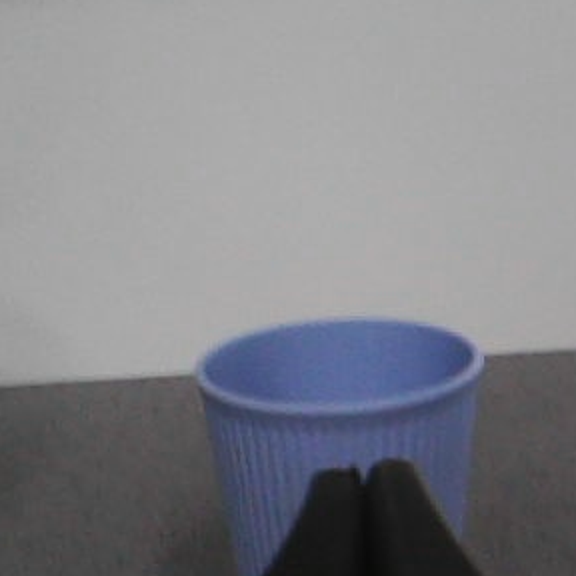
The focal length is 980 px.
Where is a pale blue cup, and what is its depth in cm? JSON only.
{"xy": [339, 413], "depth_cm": 24.6}
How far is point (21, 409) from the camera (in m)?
0.552
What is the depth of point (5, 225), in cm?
56.8
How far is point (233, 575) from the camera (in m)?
0.378
